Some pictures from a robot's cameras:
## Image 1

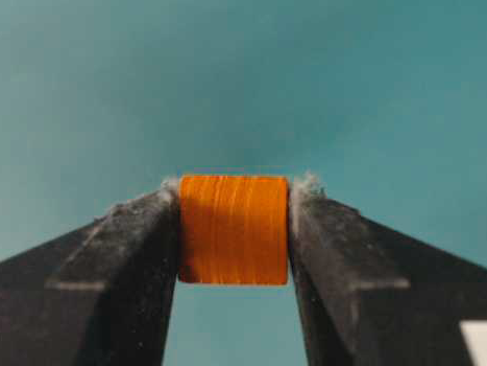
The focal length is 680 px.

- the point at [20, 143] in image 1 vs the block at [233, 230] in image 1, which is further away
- The point at [20, 143] in image 1.
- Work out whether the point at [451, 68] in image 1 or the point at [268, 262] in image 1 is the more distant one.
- The point at [451, 68] in image 1.
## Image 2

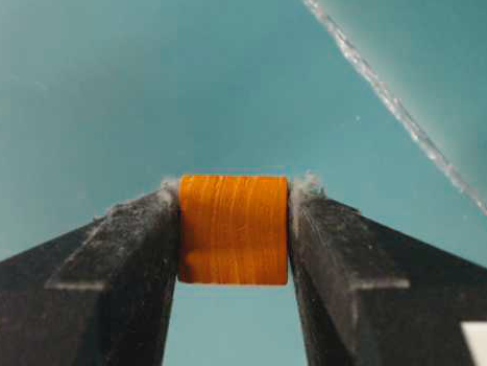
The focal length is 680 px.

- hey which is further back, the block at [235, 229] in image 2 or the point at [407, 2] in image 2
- The point at [407, 2] in image 2.
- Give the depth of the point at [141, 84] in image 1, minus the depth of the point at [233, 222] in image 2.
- 17.0 cm.
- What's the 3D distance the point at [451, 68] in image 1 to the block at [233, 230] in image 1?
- 19.9 cm.
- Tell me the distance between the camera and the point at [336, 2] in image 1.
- 31.1 cm.
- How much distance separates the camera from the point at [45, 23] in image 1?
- 31.5 cm.
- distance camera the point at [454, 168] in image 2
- 29.6 cm.
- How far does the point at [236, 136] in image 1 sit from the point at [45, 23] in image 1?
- 10.5 cm.
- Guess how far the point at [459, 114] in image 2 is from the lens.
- 29.9 cm.
